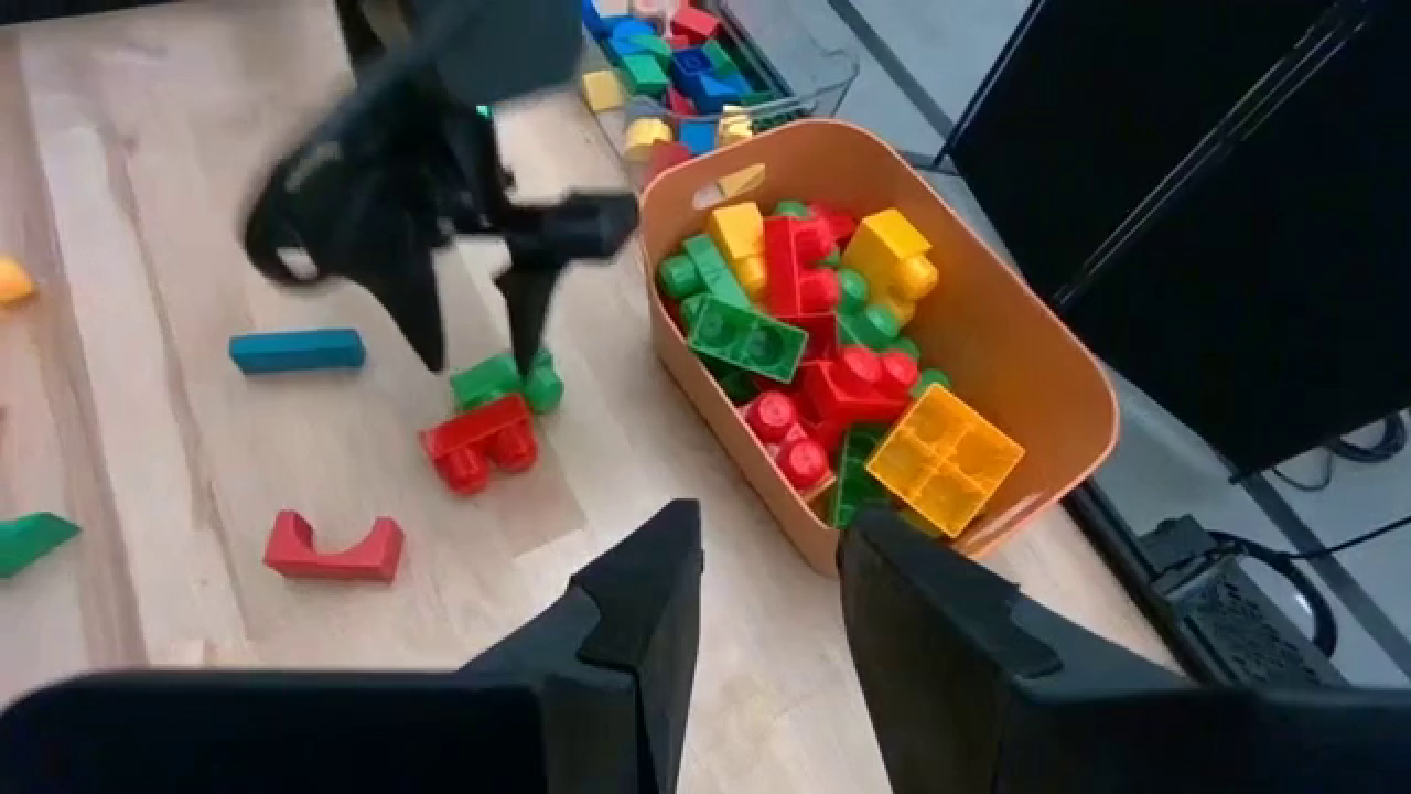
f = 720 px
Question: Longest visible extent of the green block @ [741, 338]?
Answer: 6.5 cm

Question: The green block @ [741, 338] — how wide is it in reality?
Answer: 3.1 cm

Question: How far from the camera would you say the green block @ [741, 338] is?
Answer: 41.9 cm

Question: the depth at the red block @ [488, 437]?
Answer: 42.7 cm

